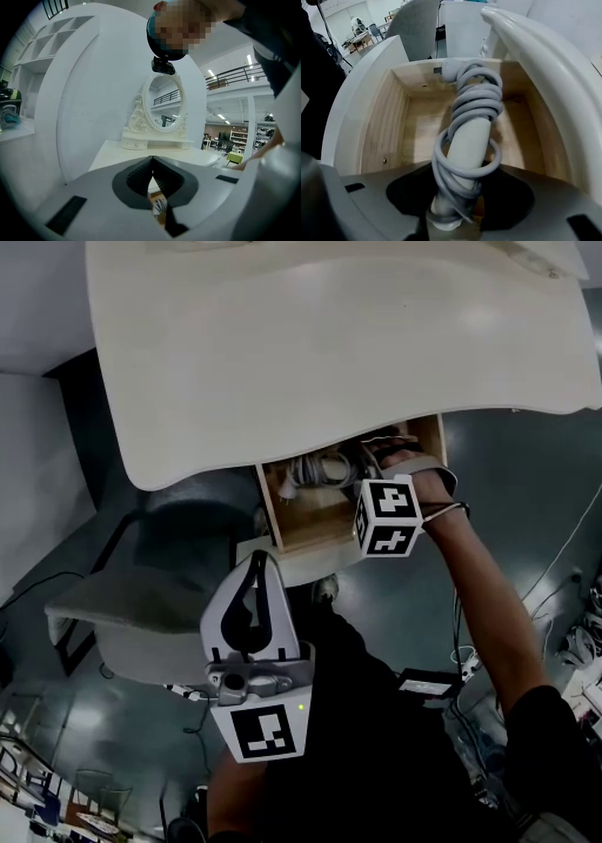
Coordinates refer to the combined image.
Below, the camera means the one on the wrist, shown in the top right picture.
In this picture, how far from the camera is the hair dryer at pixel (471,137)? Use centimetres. 8.1 centimetres
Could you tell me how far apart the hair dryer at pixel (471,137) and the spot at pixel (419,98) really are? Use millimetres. 145 millimetres
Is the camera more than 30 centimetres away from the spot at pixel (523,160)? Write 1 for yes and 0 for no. 0
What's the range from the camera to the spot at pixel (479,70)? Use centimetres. 8.2 centimetres
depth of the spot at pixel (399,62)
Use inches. 5.8 inches
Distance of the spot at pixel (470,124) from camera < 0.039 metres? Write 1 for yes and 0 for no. 0
